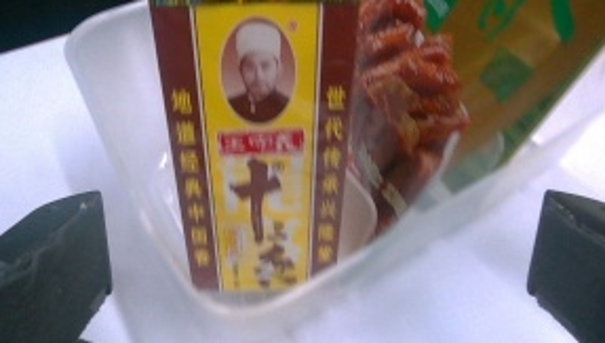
depth check: the spot at pixel (x=289, y=261) vs the spot at pixel (x=344, y=78), which is farther
Tell me briefly.

The spot at pixel (x=289, y=261), by depth.

The spot at pixel (x=197, y=276) is how far from the camera? Tell me briefly.

17.8 centimeters.

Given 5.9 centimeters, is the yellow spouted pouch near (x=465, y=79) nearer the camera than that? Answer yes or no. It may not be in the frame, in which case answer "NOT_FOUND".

NOT_FOUND

Estimate depth: the flat rectangular carton near (x=256, y=131). Tell me briefly. It may not be in the frame, in which case answer "NOT_FOUND".

14.6 centimeters.

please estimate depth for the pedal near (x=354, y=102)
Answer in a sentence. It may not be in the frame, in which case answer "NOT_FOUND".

NOT_FOUND

